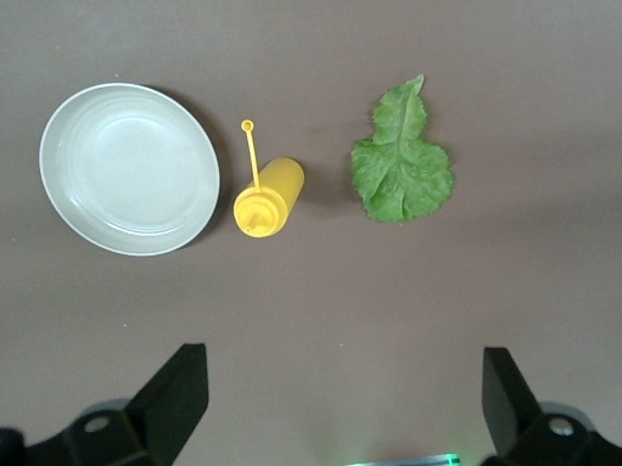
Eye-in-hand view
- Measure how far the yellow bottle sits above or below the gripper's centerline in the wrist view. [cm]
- Up 1.7 cm.
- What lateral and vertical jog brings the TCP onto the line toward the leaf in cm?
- Right 4.1 cm and up 2.6 cm.
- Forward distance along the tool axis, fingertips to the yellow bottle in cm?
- 24.5 cm.
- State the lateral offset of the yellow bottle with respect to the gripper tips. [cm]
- Left 8.6 cm.
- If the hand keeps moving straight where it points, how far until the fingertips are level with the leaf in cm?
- 37.8 cm.
